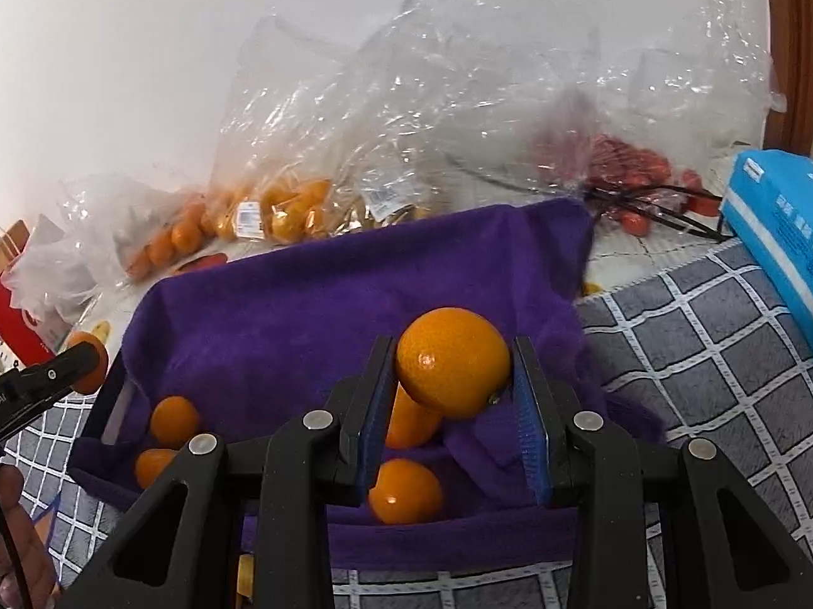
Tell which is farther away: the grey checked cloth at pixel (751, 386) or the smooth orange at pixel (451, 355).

The grey checked cloth

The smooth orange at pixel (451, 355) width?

31 mm

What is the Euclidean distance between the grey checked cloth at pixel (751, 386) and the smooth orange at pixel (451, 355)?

165 mm

